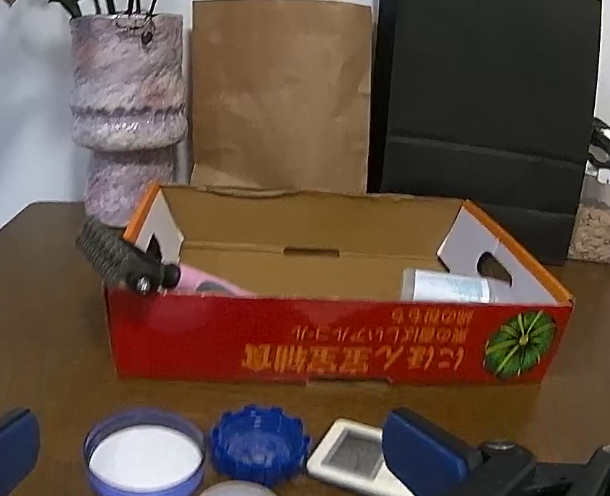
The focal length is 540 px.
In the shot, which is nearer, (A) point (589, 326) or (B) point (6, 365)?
(B) point (6, 365)

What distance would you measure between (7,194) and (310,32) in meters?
0.463

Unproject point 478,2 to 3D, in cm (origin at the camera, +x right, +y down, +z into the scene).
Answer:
(19.2, -25.8, 51.0)

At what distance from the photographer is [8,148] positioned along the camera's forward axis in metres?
0.641

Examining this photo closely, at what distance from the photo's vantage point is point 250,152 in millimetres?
598

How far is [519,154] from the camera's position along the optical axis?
56.6 cm

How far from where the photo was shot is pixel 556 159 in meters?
0.567

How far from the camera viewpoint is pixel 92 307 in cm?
41.4

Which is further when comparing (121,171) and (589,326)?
(121,171)

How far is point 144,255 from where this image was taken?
32.3 cm

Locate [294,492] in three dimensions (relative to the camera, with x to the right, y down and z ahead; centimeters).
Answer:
(-0.2, 12.9, 26.6)

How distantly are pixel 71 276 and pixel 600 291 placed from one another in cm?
56.6

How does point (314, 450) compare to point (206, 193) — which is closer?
point (314, 450)

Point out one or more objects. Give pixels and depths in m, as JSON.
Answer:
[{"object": "blue ridged cap", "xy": [259, 445], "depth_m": 0.274}, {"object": "purple-rimmed lid", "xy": [144, 459], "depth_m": 0.268}, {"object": "pink-handled brush", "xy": [129, 260], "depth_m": 0.284}, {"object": "red cardboard box", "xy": [331, 340], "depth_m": 0.338}, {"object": "brown paper bag", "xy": [281, 94], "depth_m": 0.576}, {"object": "black paper bag", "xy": [483, 102], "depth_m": 0.546}]

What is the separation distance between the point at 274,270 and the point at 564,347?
282 millimetres

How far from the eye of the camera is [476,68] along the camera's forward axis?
53.4 centimetres

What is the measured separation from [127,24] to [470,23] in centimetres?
35.1

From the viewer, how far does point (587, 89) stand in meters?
0.538
